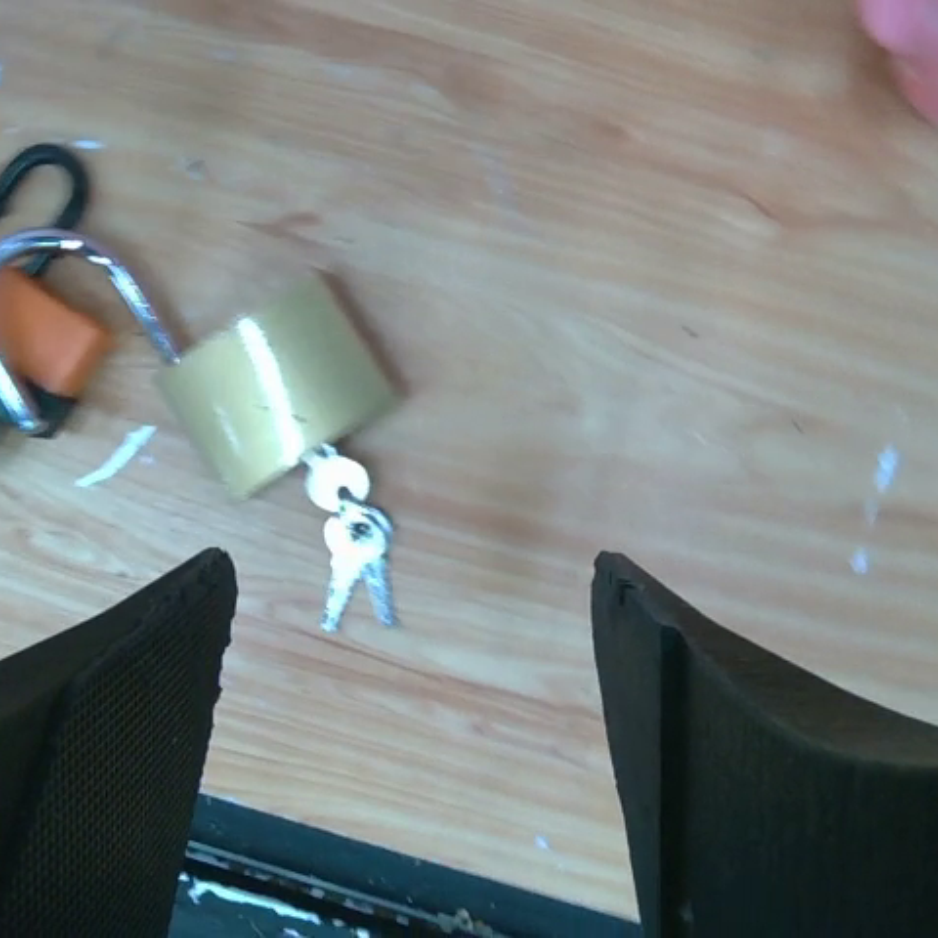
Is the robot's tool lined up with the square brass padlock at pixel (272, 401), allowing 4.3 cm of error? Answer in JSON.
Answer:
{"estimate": false}
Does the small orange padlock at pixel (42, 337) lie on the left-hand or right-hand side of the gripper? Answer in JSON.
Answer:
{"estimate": "left"}
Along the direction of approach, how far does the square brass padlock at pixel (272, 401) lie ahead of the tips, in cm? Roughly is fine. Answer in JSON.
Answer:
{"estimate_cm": 11}
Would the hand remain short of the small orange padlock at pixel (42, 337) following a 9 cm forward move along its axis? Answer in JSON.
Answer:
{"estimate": true}
